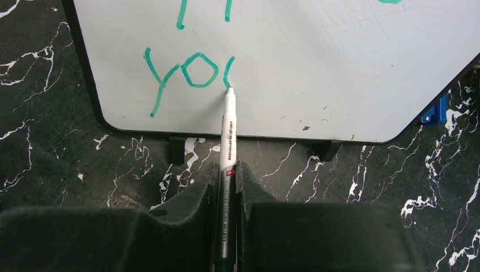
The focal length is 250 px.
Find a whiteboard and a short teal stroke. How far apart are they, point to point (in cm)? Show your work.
Whiteboard: pixel (344, 64), depth ≈ 18.7 cm
Short teal stroke: pixel (162, 82), depth ≈ 17.8 cm
Offset across the image ≈ 13.7 cm
Depth offset = 18.7 − 17.8 = 0.9 cm
Total distance = √(offset across the image² + depth offset²) = √(13.7² + 0.9²) = 13.7 cm
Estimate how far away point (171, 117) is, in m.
0.204
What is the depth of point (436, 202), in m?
0.333
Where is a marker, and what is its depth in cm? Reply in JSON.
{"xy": [225, 246], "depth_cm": 10.8}
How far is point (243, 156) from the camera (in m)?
0.259
